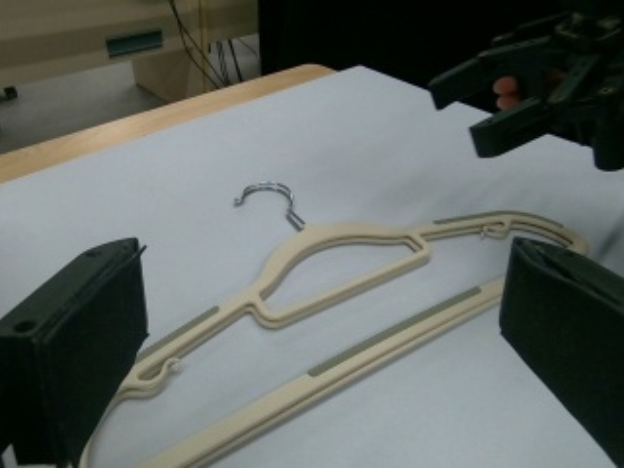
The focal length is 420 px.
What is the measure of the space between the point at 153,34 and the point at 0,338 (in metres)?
1.653

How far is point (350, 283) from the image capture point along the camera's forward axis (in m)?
0.315

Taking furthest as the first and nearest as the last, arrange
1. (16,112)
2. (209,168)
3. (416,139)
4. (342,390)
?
1. (16,112)
2. (416,139)
3. (209,168)
4. (342,390)

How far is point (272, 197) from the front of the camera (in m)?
0.398

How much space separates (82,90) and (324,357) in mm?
2141

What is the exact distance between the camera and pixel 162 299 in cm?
29.1

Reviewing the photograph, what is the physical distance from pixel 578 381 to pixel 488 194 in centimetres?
38.5

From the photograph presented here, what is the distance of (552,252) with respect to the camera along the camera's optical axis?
0.088 m

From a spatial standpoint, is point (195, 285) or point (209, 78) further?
point (209, 78)

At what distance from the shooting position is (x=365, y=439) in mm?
233

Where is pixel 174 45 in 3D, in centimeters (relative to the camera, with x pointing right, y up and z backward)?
(-51.2, 69.9, -153.0)

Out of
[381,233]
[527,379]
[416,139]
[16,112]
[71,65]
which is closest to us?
[527,379]

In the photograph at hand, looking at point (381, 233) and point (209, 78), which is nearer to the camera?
point (381, 233)

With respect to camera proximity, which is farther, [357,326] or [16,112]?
[16,112]

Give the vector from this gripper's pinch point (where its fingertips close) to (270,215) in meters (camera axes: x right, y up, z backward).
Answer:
(-0.039, 0.024, -0.263)

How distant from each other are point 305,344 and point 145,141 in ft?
1.011

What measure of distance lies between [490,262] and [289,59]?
1.296 m

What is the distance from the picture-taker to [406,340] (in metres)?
0.283

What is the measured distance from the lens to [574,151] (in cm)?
52.2

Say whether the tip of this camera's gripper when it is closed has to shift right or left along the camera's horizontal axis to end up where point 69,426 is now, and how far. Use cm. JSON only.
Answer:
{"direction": "left", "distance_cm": 4.0}

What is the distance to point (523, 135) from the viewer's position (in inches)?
10.19

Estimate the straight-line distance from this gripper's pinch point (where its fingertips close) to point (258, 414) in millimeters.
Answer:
152

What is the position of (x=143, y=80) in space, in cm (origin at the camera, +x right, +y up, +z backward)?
(-81.7, 74.1, -198.2)

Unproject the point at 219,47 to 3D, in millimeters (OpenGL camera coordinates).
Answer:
(-396, 791, -1766)

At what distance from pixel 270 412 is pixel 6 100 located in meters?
2.177

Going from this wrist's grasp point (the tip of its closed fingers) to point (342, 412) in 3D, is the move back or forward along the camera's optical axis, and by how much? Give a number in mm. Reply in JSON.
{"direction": "forward", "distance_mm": 130}

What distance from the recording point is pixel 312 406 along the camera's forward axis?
0.802 feet
